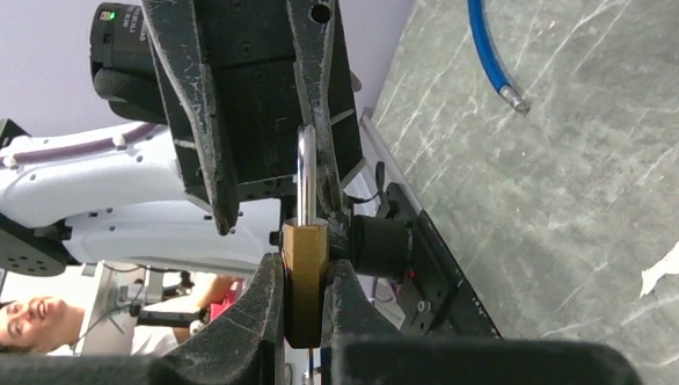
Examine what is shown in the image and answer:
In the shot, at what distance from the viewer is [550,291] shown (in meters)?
0.340

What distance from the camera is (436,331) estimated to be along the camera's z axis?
1.521 feet

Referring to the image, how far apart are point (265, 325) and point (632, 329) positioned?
10.31 inches

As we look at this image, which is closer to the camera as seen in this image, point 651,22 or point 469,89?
point 651,22

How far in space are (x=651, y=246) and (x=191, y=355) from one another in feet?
0.919

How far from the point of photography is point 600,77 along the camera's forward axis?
0.335m

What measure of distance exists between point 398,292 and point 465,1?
31.7 centimetres

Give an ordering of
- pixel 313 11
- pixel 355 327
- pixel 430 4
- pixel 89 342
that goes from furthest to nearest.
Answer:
pixel 89 342, pixel 430 4, pixel 313 11, pixel 355 327

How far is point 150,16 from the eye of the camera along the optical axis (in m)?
0.187

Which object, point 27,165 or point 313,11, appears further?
point 27,165

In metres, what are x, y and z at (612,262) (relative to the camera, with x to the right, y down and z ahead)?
(0.163, 0.042, 0.299)

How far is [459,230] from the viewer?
1.528 feet

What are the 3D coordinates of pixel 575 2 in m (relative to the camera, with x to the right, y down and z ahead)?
(0.174, -0.140, 0.372)

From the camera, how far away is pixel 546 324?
1.113 feet

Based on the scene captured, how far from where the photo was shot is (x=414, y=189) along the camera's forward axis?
57.1cm

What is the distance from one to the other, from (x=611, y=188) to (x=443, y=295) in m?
0.186

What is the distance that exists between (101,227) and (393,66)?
0.438m

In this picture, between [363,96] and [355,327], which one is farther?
[363,96]

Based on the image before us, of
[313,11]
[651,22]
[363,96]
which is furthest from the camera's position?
[363,96]

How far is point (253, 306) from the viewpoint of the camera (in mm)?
102

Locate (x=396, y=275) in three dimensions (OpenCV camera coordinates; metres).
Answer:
(0.059, 0.086, 0.518)

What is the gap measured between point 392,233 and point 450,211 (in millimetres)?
64

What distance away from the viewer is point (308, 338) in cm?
12.3
